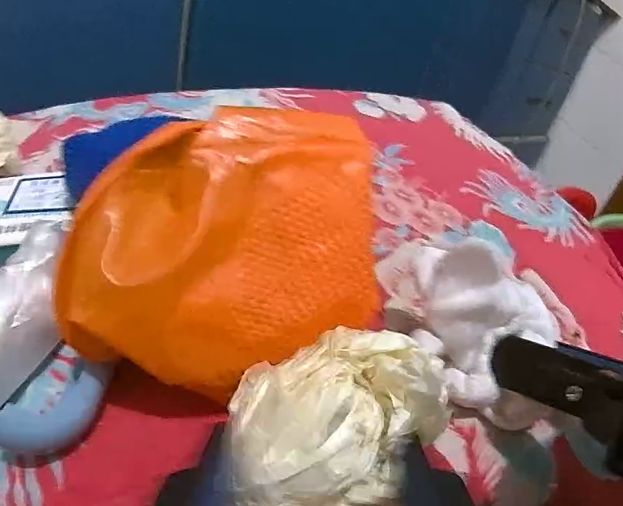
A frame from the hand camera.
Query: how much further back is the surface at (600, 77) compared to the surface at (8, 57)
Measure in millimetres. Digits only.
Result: 715
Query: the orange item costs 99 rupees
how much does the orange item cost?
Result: it costs 99 rupees.
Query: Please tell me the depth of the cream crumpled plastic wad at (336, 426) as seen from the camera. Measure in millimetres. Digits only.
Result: 94
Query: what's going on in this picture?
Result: a gripper's view of a red floral cloth with a big orange bag-like item, a crumpled cream wad, a bunched white cloth and a few other things on it.
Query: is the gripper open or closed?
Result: it's not fully closed, its dark jaws are apart with the cream wad between them.
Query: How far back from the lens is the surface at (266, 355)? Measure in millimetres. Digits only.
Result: 120
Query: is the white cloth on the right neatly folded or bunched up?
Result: the white cloth is bunched up.
